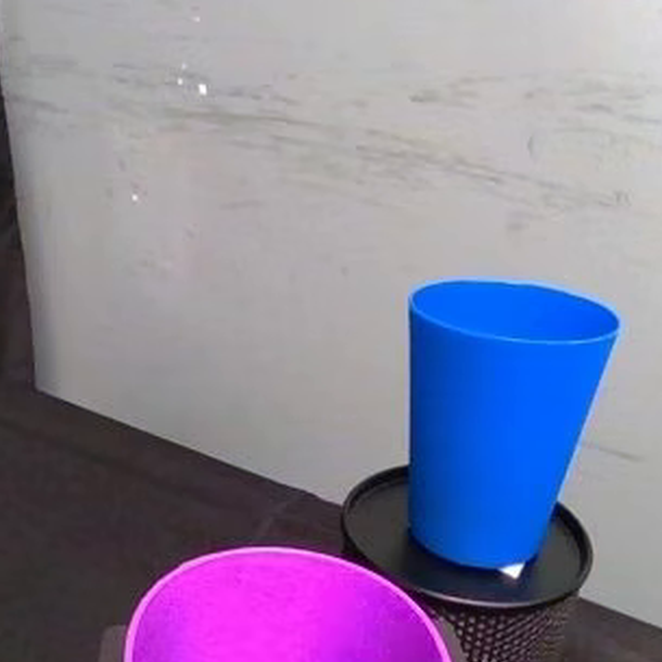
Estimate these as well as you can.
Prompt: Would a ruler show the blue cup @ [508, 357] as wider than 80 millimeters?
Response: No.

